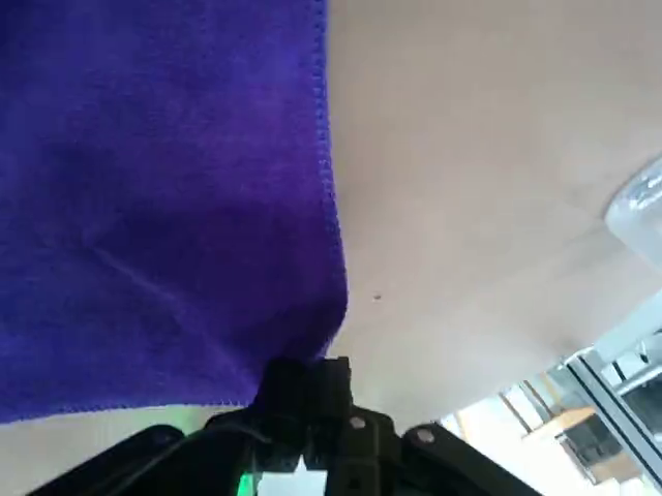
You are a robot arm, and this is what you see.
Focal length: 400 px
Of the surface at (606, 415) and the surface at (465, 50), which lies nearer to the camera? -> the surface at (465, 50)
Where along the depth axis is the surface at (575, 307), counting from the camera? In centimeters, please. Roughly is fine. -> 50 cm
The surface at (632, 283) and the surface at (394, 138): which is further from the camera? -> the surface at (632, 283)
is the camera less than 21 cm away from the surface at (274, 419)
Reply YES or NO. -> YES
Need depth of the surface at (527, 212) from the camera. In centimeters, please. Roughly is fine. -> 29 cm
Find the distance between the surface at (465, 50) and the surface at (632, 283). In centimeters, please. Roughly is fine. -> 49 cm
